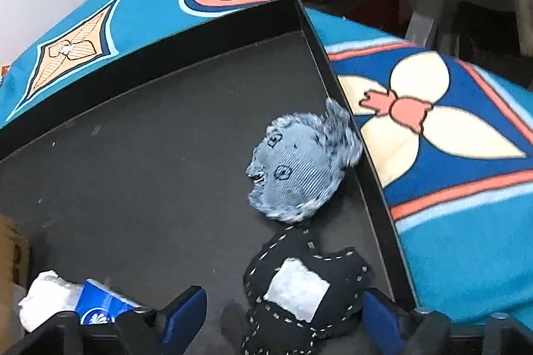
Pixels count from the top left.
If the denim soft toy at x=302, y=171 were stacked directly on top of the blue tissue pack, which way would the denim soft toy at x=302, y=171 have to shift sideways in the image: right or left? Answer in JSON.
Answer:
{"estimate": "left"}
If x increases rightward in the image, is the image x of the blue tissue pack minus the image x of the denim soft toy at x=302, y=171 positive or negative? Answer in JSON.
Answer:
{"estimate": "negative"}
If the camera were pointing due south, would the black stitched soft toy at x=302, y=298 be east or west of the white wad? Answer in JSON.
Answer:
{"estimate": "west"}
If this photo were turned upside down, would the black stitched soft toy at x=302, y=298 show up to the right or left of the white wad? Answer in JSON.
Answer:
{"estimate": "left"}
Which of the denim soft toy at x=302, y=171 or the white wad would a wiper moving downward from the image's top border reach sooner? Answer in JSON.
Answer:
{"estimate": "the denim soft toy"}
